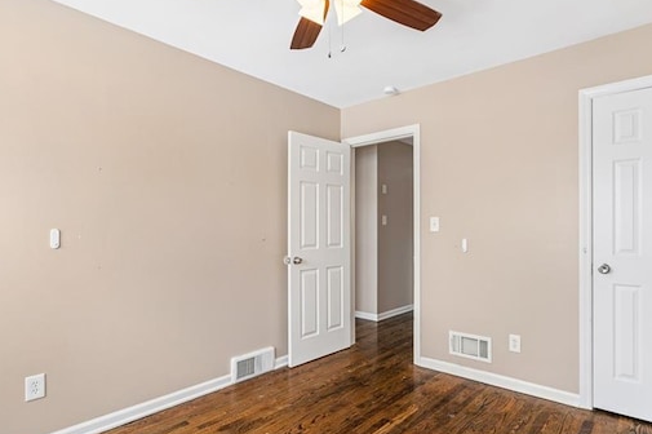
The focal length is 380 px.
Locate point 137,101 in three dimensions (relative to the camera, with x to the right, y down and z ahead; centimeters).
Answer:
(-122, -75, 259)

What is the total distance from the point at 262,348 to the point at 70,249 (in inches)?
63.4

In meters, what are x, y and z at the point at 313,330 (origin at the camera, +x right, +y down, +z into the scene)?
(-0.11, 1.04, 3.50)

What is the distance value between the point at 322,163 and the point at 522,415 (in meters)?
2.53

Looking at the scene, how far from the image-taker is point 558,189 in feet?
8.44

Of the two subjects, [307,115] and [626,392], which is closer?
[626,392]

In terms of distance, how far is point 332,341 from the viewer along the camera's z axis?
3.65m

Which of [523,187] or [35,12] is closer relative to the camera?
[35,12]

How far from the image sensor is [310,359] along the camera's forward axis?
3.45 metres

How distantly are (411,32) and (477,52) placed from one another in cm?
59

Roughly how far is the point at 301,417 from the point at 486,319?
156 centimetres

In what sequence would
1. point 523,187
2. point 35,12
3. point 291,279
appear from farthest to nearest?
point 291,279 > point 523,187 > point 35,12

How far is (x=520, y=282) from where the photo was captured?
273 centimetres

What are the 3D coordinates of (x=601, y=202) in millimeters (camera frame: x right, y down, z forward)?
(1804, -97, 2399)

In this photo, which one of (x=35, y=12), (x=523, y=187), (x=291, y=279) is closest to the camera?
(x=35, y=12)

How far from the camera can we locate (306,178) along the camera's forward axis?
348 centimetres

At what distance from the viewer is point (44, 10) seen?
224cm

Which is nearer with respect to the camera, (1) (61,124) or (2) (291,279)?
(1) (61,124)

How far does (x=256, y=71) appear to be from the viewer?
3.15 meters

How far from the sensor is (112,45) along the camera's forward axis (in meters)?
2.49

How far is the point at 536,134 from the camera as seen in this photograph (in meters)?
2.69

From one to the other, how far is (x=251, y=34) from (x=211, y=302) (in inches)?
74.9

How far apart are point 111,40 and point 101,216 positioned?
3.58 ft
